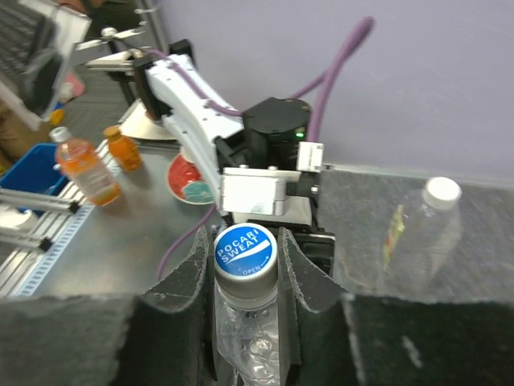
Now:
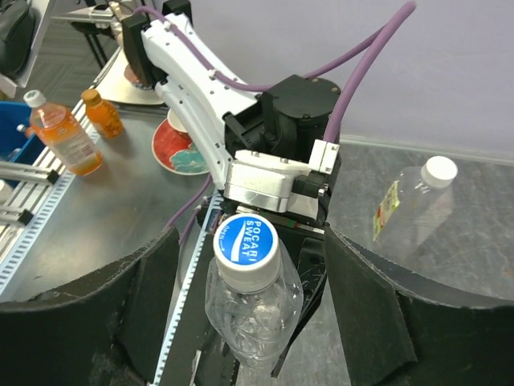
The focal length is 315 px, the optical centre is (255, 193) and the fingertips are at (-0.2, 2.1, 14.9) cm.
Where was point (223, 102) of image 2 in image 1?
[215, 127]
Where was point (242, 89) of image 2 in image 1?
[232, 115]
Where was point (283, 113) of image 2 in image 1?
[254, 130]
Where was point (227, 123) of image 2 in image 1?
[217, 146]
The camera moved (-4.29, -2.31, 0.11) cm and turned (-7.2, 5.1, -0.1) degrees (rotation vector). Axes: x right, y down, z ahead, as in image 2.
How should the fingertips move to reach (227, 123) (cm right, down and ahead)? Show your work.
In image 1: (217, 146)
Lens distortion: small
Corrected for the turn = (217, 146) rotated by (7.2, -5.1, 0.1) degrees = (187, 103)
Parallax in x = 187 - 227 = -40 px
Pixels from centre = 187 - 255 = -68 px
Depth = (focal length * move right - pixels from centre * move ahead) / parallax = (315 * (-4.29) - (-68) * 0.11) / (-40) = (-1351.35 - (-7.48)) / (-40) = -1343.87 / (-40) = 33.6 cm
Right of the camera = (x - centre x) * depth / focal length = (227 - 255) * 33.6 / 315 = -3.0 cm
Down from the camera = (y - centre y) * depth / focal length = (123 - 193) * 33.6 / 315 = -7.5 cm
Offset = (right, down, depth) - fingertips = (-3.0, -7.5, 33.6) - (-0.2, 2.1, 14.9) = (-2.8, -9.6, 18.7) cm
Is that point where the fingertips would close? no
